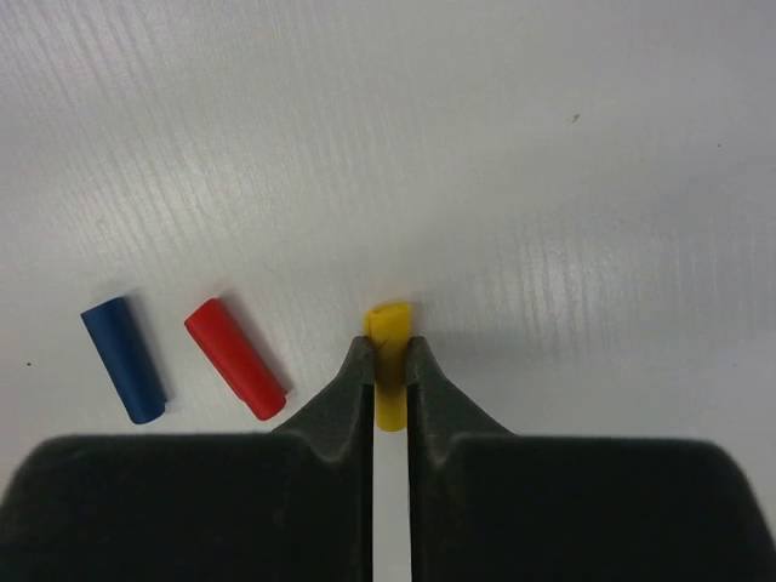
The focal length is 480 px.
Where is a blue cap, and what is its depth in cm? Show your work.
Pixel: (109, 321)
Edge pixels: (102, 304), (155, 417)
Size in pixels = √((155 − 102)² + (417 − 304)²) = 125 px
Actual size ≈ 4.0 cm
Depth = focal length × actual size ÷ size in pixels = 480 × 4.0 ÷ 125 = 15.4 cm
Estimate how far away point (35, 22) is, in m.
0.12
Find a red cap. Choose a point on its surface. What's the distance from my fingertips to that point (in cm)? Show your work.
Where the fingertips would meet: at (392, 348), depth ≈ 15.0 cm
Red cap: at (211, 326), depth ≈ 14.1 cm
Forward = object depth − fingertip depth = 14.1 − 15.0 = -0.9 cm
Right of the fingertips ≈ -5.3 cm
Down from the fingertips ≈ -0.7 cm
Distance = √(forward² + right² + down²) = √((-0.9)² + (-5.3)² + (-0.7)²) = 5.4 cm
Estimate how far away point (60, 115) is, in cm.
12.9
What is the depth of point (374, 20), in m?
0.12
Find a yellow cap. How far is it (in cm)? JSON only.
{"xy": [389, 321], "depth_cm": 14.0}
